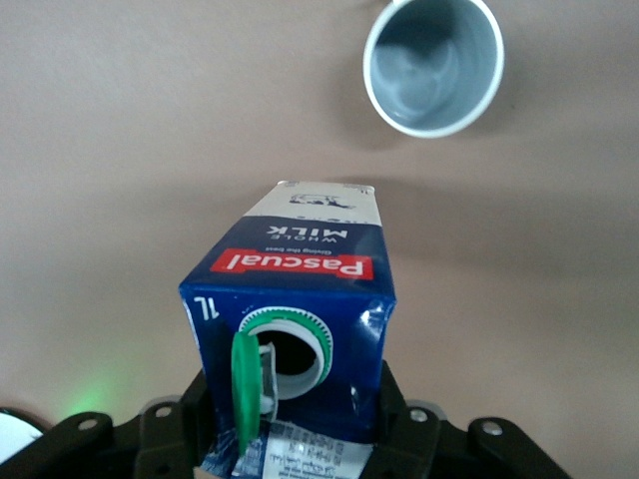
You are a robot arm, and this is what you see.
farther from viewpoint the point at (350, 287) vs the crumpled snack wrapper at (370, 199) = Not visible.
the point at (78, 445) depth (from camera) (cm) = 9.6
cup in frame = Y.
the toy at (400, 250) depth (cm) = Not in the image.
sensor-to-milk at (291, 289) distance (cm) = 11.4
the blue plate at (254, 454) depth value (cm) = Not visible.
